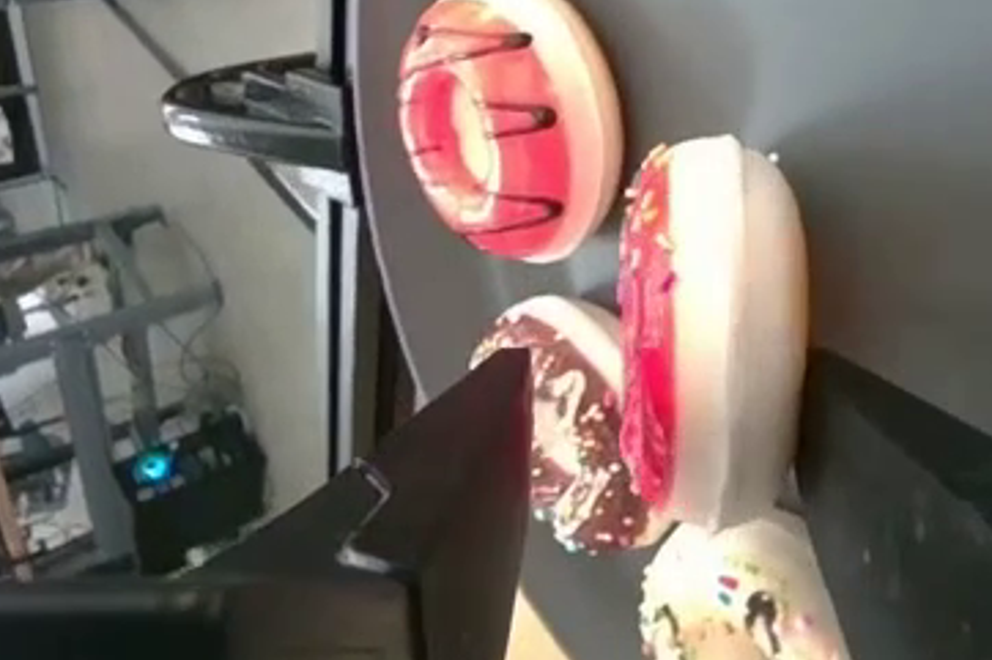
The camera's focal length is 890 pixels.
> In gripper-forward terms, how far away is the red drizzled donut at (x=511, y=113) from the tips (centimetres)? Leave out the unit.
4.1
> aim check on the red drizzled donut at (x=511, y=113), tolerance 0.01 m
no
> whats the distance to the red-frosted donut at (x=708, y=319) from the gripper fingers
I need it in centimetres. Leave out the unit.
1.3
